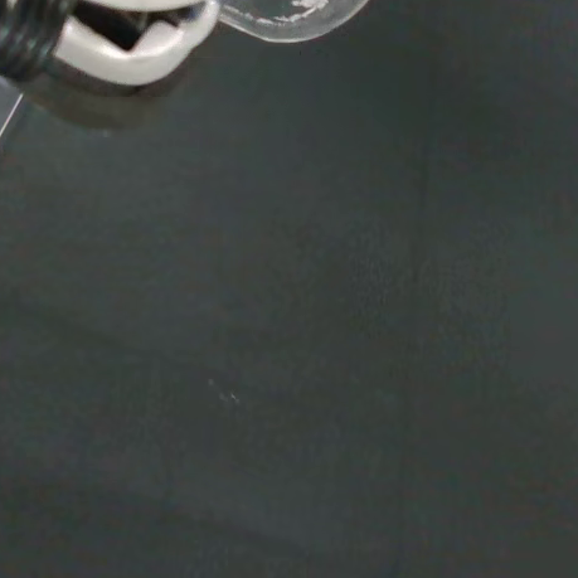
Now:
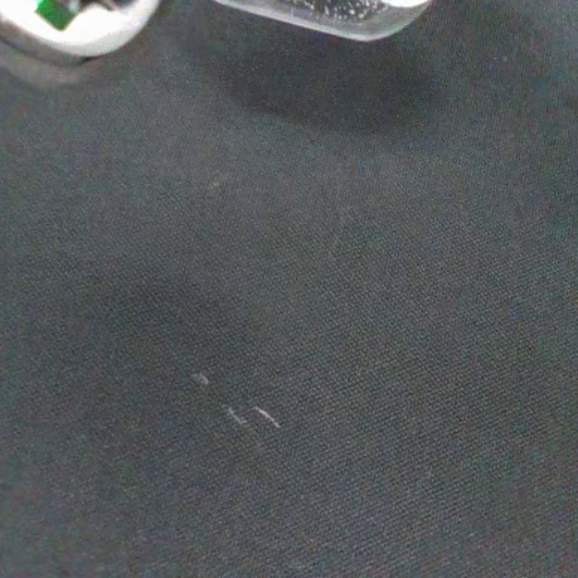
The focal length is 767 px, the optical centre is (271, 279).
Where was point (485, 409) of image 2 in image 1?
[321, 399]
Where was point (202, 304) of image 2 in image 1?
[213, 348]
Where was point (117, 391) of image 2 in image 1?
[182, 379]
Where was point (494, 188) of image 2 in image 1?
[324, 313]
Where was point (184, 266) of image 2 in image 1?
[206, 332]
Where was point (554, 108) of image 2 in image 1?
[346, 284]
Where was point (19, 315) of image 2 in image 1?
[143, 345]
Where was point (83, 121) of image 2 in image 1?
[164, 270]
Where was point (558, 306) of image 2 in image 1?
[348, 362]
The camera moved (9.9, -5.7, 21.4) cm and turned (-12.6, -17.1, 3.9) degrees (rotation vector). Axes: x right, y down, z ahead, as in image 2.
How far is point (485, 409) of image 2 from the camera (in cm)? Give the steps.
In image 1: (321, 399)
Lens distortion: small
Without the rotation = (321, 399) rotated by (12.6, 17.1, -3.9) degrees = (565, 218)
Shift in y = 218 − 409 = -191 px
Pixels from centre = 218 − 279 = -61 px
Depth = (focal length × move down − pixels from centre × move ahead) / shift = (767 × (-5.7) − (-61) × 21.4) / (-191) = (-4371.9 − (-1305.4)) / (-191) = -3066.5 / (-191) = 16.1 cm
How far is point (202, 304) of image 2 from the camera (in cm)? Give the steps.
In image 1: (213, 348)
Lens distortion: small
Without the rotation = (213, 348) rotated by (12.6, 17.1, -3.9) degrees = (445, 173)
Shift in x = 445 − 202 = 243 px
Pixels from centre = 445 − 271 = 174 px
Depth = (focal length × move right − pixels from centre × move ahead) / shift = (767 × 9.9 − 174 × 21.4) / 243 = (7593.3 − 3723.6) / 243 = 3869.7 / 243 = 15.9 cm
